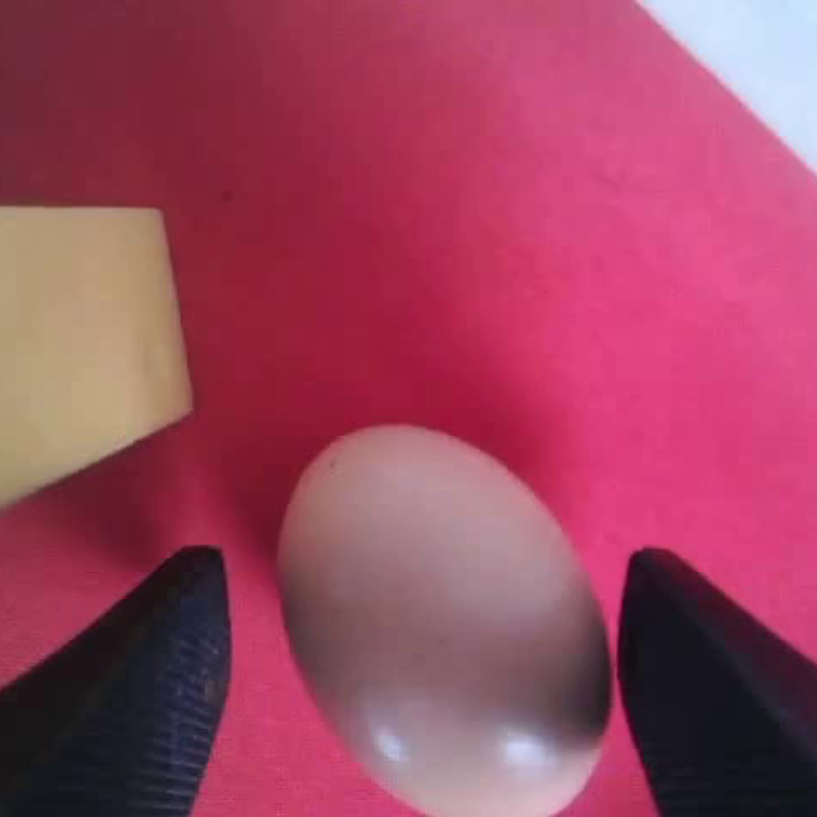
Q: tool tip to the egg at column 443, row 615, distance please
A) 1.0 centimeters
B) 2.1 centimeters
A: B) 2.1 centimeters
